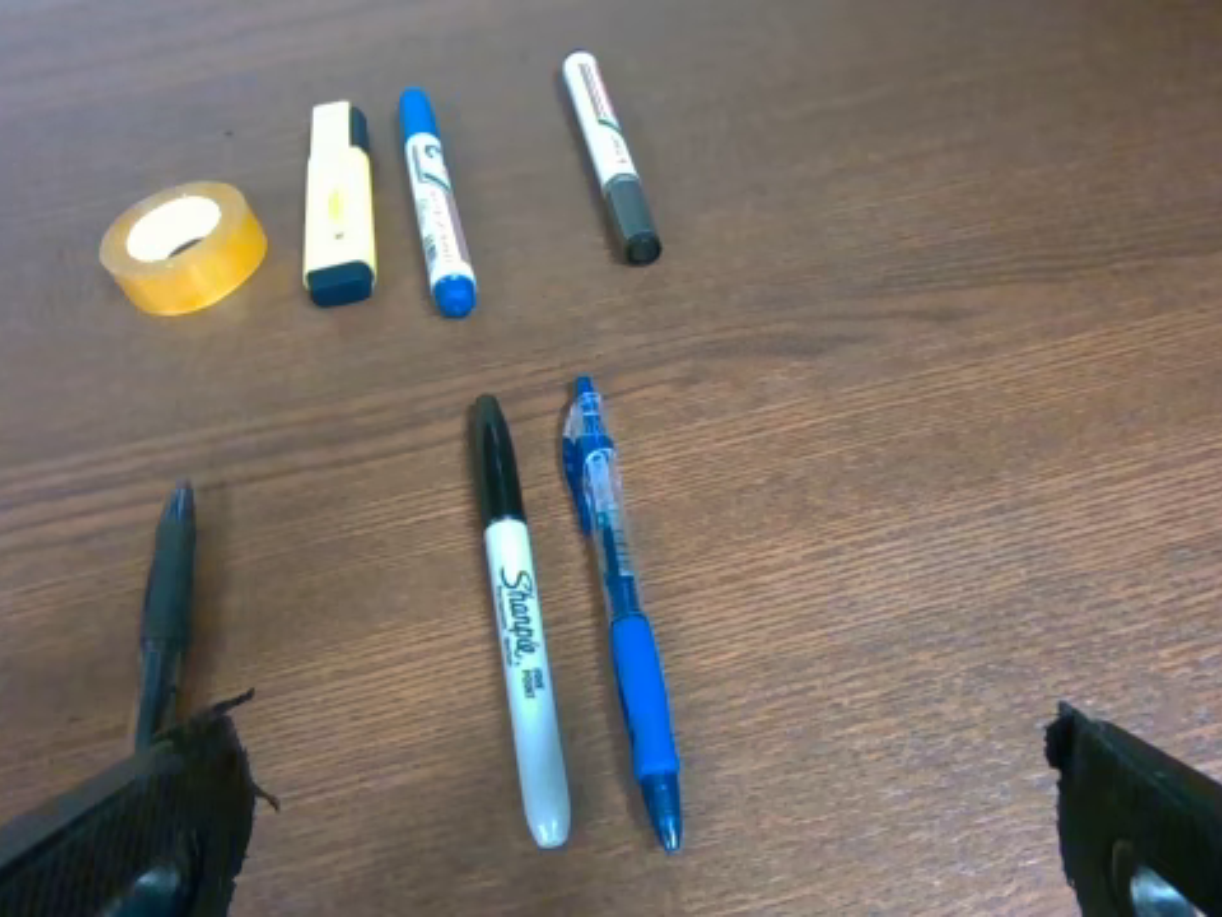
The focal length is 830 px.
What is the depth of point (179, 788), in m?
0.080
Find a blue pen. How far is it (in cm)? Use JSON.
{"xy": [589, 447], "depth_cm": 25.0}
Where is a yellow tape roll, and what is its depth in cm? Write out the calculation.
Location: (187, 243)
Edges: (122, 289), (245, 207)
Span in pixels = √((245 - 122)² + (289 - 207)²) = 148 px
Real span ≈ 5.3 cm
Distance from the camera = focal length × real span / span in pixels = 830 × 5.3 / 148 = 29.7 cm
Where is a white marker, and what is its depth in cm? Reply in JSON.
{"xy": [543, 778], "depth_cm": 19.4}
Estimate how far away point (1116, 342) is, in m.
0.274
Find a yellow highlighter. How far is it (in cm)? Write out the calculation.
Location: (339, 225)
Edges: (306, 205), (370, 205)
Span in pixels = 370 - 306 = 64 px
Real span ≈ 2.5 cm
Distance from the camera = focal length × real span / span in pixels = 830 × 2.5 / 64 = 32.4 cm
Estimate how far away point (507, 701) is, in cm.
21.5
